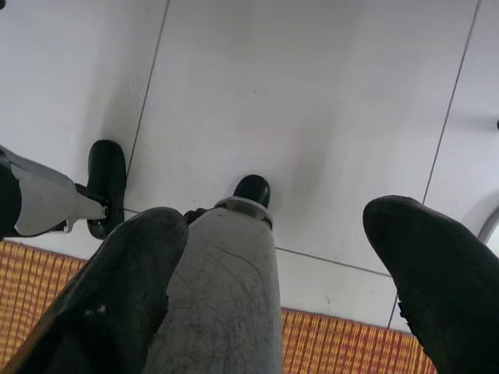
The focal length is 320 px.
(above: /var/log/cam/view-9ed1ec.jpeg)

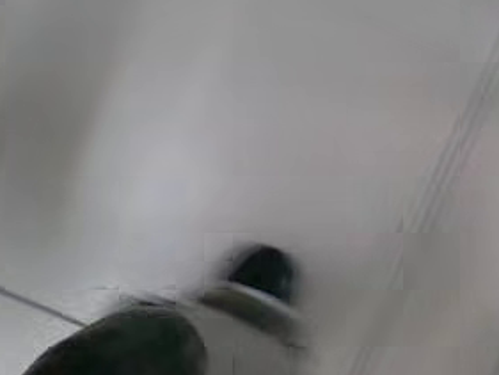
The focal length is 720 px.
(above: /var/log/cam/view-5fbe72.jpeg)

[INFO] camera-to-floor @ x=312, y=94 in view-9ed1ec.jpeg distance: 571 millimetres.
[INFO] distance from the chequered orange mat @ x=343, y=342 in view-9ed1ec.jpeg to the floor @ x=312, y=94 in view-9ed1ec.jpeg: 459 millimetres.
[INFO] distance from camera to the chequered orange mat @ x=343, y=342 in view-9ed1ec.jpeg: 576 millimetres.
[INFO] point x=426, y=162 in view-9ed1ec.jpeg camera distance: 563 millimetres.
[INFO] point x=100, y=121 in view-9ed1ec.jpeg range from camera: 587 millimetres.
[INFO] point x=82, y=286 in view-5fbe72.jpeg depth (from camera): 595 millimetres.
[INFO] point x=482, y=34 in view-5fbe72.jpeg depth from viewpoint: 580 millimetres.
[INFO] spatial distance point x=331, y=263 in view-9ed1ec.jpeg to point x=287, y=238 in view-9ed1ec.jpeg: 95 millimetres.
